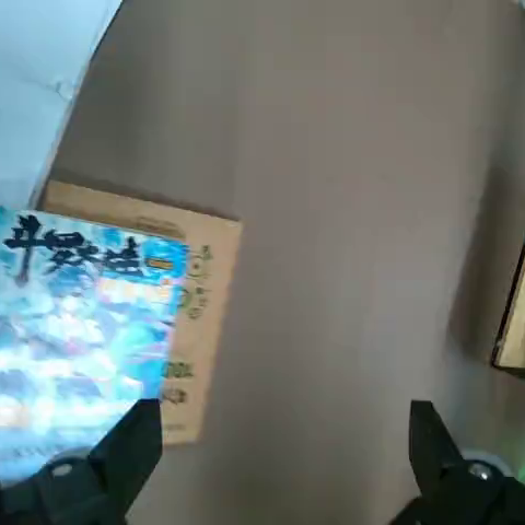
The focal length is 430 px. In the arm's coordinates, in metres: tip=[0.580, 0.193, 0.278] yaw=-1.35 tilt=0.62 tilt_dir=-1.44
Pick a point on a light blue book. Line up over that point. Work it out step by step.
Light blue book: pixel (71, 328)
Going straight down, the gripper lands at: (136, 287)
Error right in the picture: about -0.050 m
Error up in the picture: about -0.030 m
Picture right, in the arm's axes = (cos(yaw), sin(yaw)) = (cos(-1.35), sin(-1.35)) = (0.219, -0.976)
Picture up, in the arm's axes = (-sin(yaw), cos(yaw)) = (0.976, 0.219)
Move = error right * picture right + error up * picture up = -0.050 * (0.219, -0.976) + (-0.030) * (0.976, 0.219) = (-0.040, 0.042) m
Target = tip + move = (0.580, 0.193) + (-0.040, 0.042) = (0.540, 0.235) m
Length of the move = sqrt((-0.040)^2 + 0.042^2) = 0.058 m
Lined up to begin with (within 0.02 m)? 0.058 >= 0.02, so no
